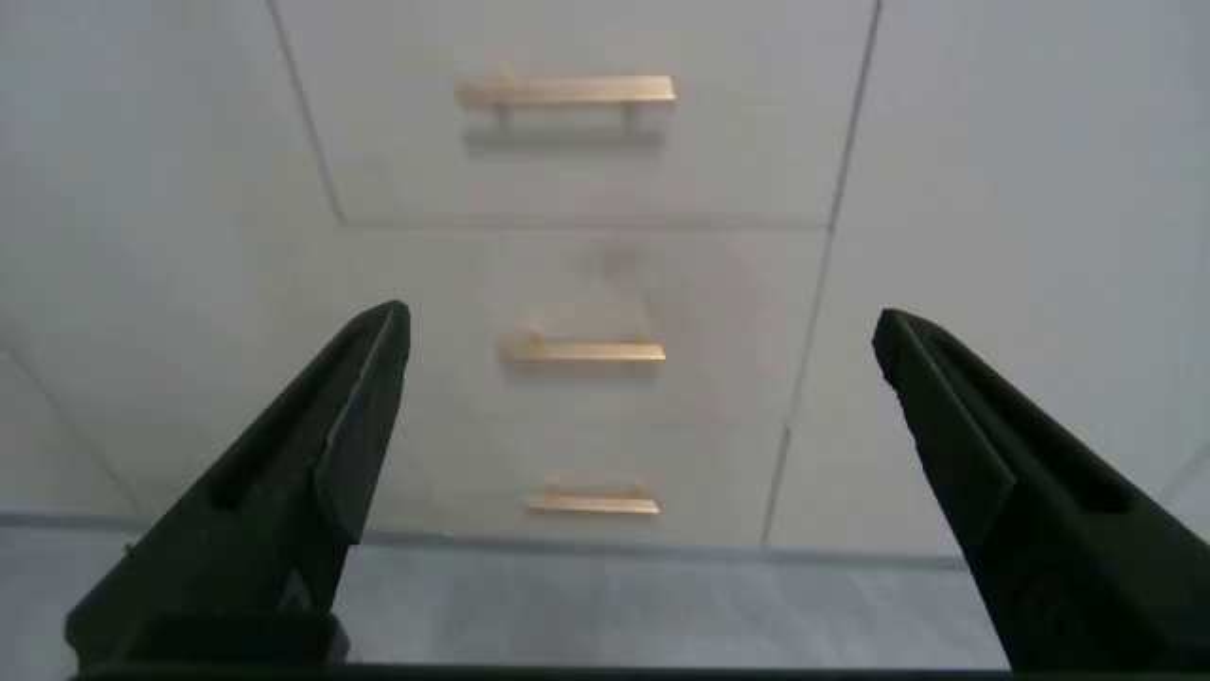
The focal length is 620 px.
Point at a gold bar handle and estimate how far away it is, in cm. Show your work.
Position in the image: (498, 93)
Endpoints: (456, 94), (671, 88)
Apparent size = √((671 - 456)² + (94 - 88)²) = 215 px
Physical size ≈ 13.8 cm
Distance = focal length · physical size / apparent size = 620 · 13.8 / 215 = 39.8 cm
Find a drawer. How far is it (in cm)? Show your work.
Position in the image: (721, 159)
Endpoints: (312, 114), (847, 114)
Apparent size = 847 - 312 = 535 px
Physical size ≈ 35.1 cm
Distance = focal length · physical size / apparent size = 620 · 35.1 / 535 = 40.7 cm
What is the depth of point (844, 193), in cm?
42.7
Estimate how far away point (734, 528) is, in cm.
68.3
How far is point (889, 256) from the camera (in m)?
0.457
